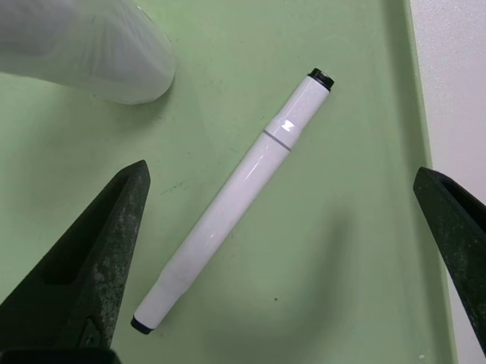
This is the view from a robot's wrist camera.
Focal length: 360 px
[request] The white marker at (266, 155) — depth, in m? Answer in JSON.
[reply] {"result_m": 0.163}
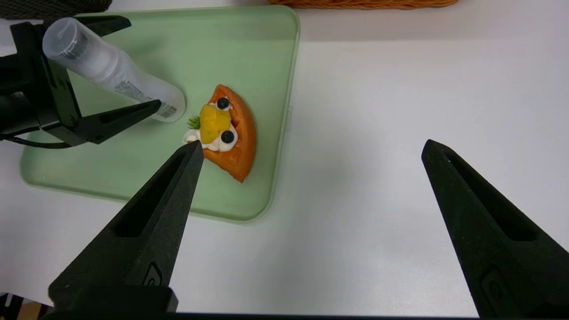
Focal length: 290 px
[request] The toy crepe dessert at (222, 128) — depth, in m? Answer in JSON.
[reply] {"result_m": 0.294}
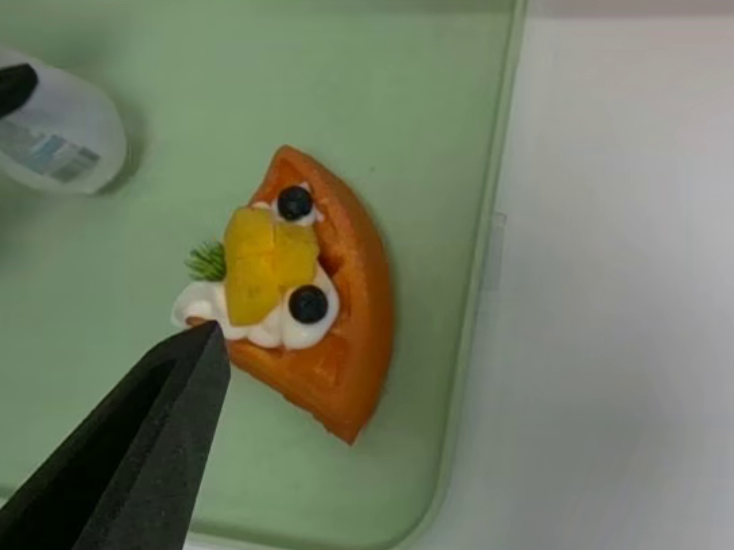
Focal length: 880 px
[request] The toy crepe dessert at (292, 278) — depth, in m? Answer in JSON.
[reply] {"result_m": 0.295}
